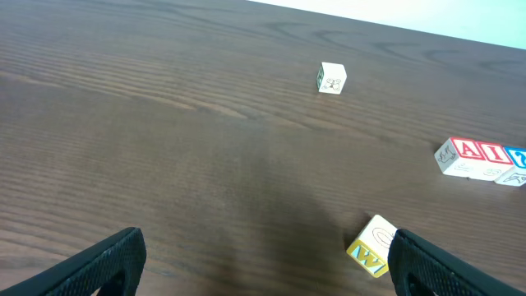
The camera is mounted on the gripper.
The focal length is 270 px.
Where's the yellow-sided block seen at <360, 252> relative to the claw, left or right? Return JSON.
=> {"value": "right"}
Where's the pale block seen at <512, 178> relative to the claw, left or right? Return JSON.
=> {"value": "right"}
How far does the hand have to reach forward to get level with the pale block seen at <512, 178>? Answer in inches. Return JSON.
=> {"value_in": 6.9}
Camera-to-yellow-sided block seen at <360, 252> range? Answer in inches. Return JSON.
=> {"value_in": 8.2}
Report the yellow-sided block seen at <360, 252>'s offset above or below the gripper's aim line in the gripper's frame. Answer in inches. Return JSON. Use signs: + is down.
=> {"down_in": 3.6}
